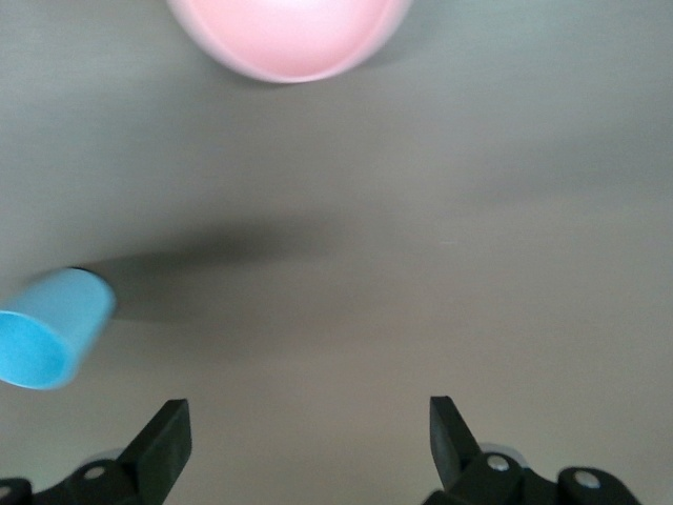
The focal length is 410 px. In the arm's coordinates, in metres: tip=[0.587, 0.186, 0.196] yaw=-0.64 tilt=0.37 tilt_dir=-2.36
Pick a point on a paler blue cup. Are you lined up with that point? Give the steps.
Paler blue cup: pixel (53, 323)
Where the gripper would land: (337, 215)
Offset right in the image: about -0.204 m
Offset up in the image: about -0.052 m
Image right, in the arm's axes = (cos(yaw), sin(yaw)) = (cos(-0.64), sin(-0.64)) = (0.802, -0.597)
Image up, in the arm's axes = (-sin(yaw), cos(yaw)) = (0.597, 0.802)
Move = offset right * image right + offset up * image up = -0.204 * (0.802, -0.597) + (-0.052) * (0.597, 0.802) = (-0.195, 0.080) m
New position = tip + move = (0.587, 0.186) + (-0.195, 0.080) = (0.392, 0.266) m
Length of the move = sqrt((-0.195)^2 + 0.080^2) = 0.211 m
Lined up (within 0.02 m)? 0.211 >= 0.02, so no
